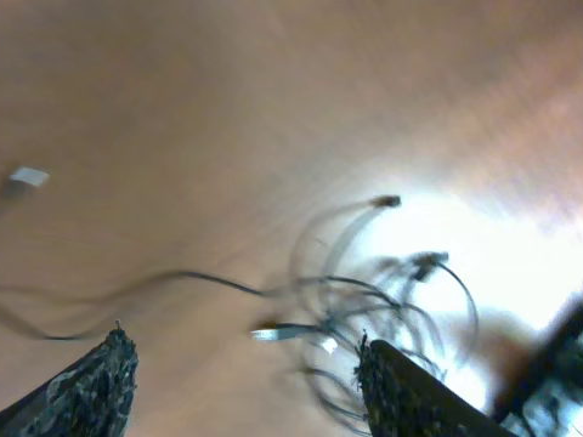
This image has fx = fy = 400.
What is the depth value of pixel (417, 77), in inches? The depth is 18.0 in.
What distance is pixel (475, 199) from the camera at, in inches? Maybe 18.9 in.
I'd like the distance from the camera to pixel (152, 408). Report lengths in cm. Depth: 32.0 cm.
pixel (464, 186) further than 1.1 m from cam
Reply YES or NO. NO
